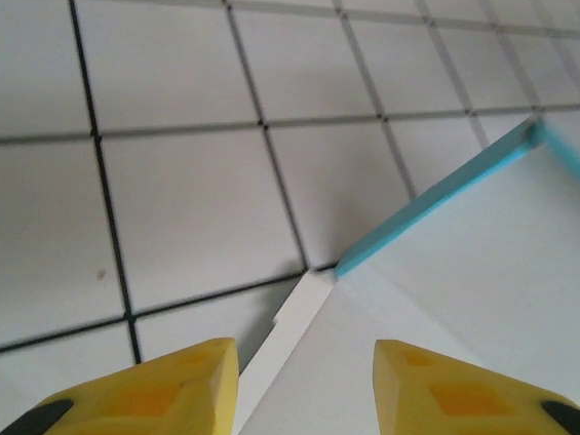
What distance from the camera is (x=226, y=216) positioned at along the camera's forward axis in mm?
234

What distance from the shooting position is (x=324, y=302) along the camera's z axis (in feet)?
0.784

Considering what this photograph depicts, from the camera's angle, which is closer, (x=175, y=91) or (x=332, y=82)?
(x=175, y=91)

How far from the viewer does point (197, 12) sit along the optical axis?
0.276m

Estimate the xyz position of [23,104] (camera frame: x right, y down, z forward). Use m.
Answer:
(-0.140, -0.059, 0.213)

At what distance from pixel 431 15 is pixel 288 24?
0.534ft

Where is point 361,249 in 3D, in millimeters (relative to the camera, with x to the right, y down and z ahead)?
(41, 18, 232)

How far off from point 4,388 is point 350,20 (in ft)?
1.091

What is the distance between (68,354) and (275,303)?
10.3 cm

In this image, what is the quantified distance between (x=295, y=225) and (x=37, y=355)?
0.144m

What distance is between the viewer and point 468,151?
1.095 feet

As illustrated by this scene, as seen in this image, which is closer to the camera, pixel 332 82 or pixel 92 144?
pixel 92 144

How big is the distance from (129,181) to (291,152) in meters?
0.101

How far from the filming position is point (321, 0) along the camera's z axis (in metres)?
0.328

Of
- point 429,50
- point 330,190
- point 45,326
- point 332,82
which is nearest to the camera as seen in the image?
point 45,326

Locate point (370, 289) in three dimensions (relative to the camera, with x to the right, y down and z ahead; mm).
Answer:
(50, 45, 253)

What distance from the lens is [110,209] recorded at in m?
0.212

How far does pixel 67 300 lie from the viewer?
19.1cm

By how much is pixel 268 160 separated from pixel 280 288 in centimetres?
8.1

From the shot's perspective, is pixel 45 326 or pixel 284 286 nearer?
pixel 45 326

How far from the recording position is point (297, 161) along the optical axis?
0.871 ft

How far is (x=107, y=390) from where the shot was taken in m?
0.068

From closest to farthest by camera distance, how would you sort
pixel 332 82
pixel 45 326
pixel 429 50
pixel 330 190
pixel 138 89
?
1. pixel 45 326
2. pixel 138 89
3. pixel 330 190
4. pixel 332 82
5. pixel 429 50
